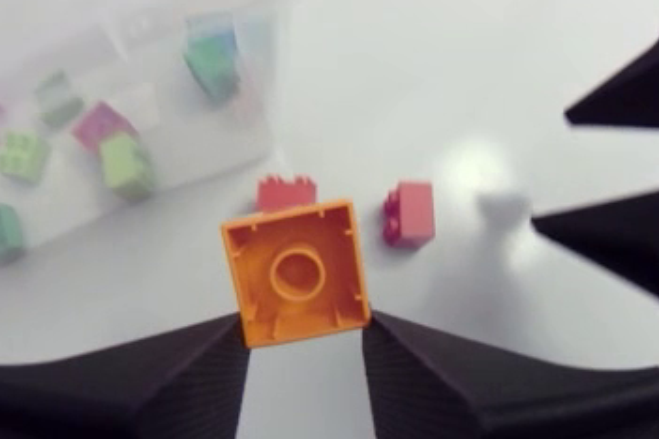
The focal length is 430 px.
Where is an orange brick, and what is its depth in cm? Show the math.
Location: (291, 248)
Opposite edges: (285, 211), (310, 336)
Size in the image = √((310 - 285)² + (336 - 211)²) = 127 px
Real size ≈ 3.2 cm
Depth = focal length × real size / size in the image = 430 × 3.2 / 127 = 10.8 cm
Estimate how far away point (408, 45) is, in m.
0.289
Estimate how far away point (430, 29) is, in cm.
29.4
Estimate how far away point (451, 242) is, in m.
0.248
